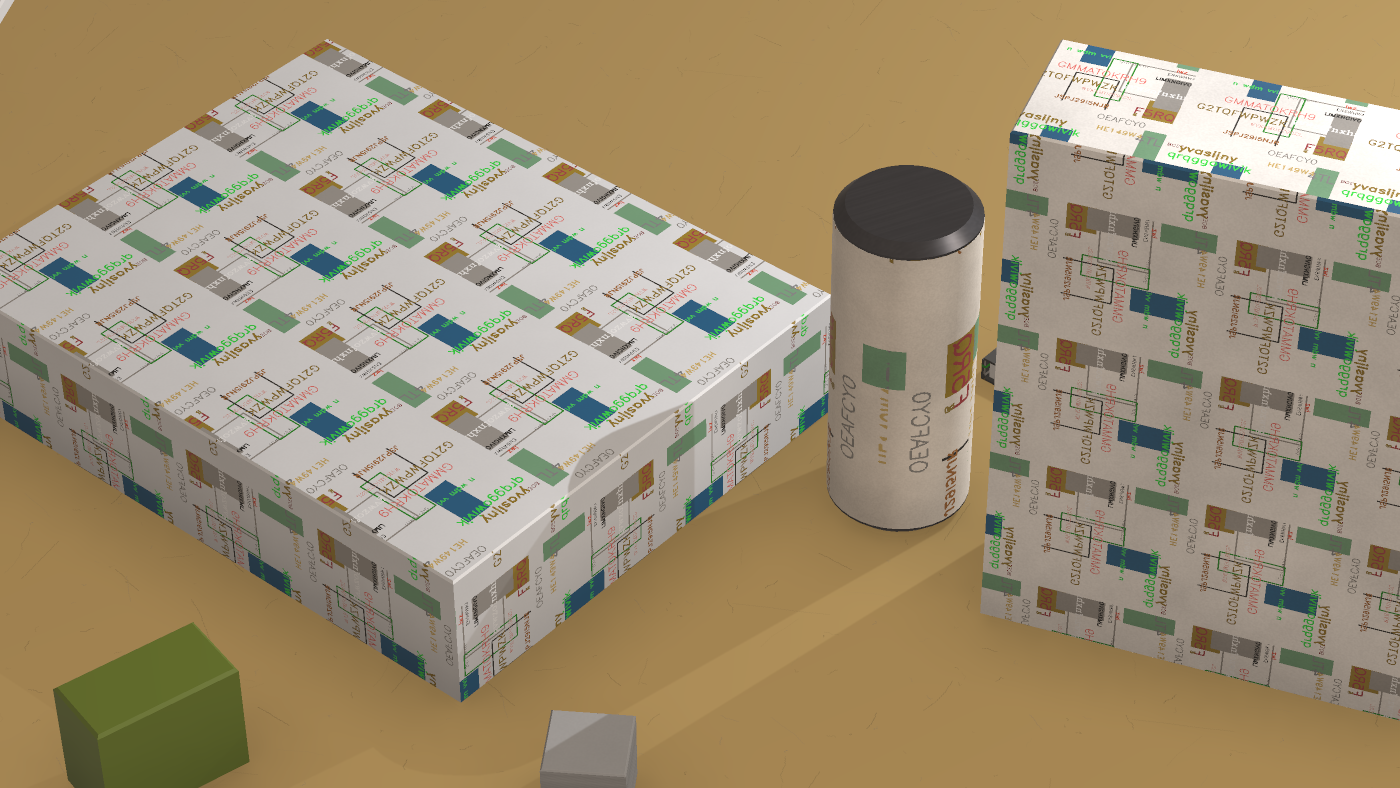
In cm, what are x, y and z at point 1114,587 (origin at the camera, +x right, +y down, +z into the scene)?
(14.5, 6.8, 126.8)

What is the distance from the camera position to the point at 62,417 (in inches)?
53.24

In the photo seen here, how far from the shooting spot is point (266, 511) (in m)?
1.287

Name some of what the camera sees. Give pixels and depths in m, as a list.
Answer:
- box (401, 359): 1.321 m
- can (903, 346): 1.272 m

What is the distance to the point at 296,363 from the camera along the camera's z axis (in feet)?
4.328

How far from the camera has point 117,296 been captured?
135.0 centimetres

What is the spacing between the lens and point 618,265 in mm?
1363

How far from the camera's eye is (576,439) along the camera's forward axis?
1286 mm

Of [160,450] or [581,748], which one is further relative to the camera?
[160,450]

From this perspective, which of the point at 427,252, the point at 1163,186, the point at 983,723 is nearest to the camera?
the point at 1163,186

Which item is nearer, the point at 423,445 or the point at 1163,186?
the point at 1163,186

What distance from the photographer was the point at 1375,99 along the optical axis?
1.544m

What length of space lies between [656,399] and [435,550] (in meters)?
0.110

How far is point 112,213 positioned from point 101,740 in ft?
0.888

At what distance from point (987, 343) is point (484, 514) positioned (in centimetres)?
25.5

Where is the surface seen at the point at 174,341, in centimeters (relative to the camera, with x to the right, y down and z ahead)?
(-19.3, -1.9, 132.9)

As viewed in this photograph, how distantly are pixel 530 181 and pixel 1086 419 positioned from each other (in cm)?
28.1

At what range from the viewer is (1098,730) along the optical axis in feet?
4.116
